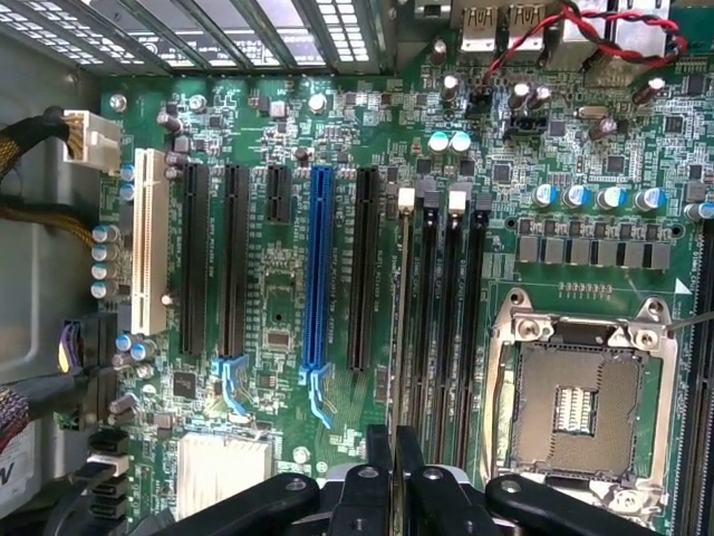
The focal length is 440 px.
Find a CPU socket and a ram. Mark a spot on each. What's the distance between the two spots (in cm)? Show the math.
CPU socket: at (585, 391), depth ≈ 19.0 cm
Ram: at (397, 335), depth ≈ 19.5 cm
Difference in the image plane ≈ 8.5 cm
Depth difference = 19.5 − 19.0 = 0.5 cm
Straight-line distance = √(difference in the image plane² + depth difference²) = √(8.5² + 0.5²) = 8.5 cm
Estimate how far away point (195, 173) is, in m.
0.201
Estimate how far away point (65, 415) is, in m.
0.184
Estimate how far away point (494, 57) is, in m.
0.184
